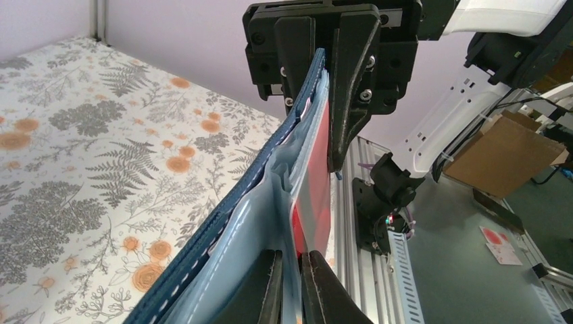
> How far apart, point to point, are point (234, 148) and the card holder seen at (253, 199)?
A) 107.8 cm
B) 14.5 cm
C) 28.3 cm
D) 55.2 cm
D
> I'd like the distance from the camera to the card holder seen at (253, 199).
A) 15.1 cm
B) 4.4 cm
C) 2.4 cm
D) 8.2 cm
D
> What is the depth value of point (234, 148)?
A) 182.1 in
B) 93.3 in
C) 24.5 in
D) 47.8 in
C
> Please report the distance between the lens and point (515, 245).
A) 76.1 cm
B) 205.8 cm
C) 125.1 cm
A
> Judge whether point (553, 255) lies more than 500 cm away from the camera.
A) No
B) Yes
A
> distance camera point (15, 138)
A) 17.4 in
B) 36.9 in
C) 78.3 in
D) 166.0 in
A
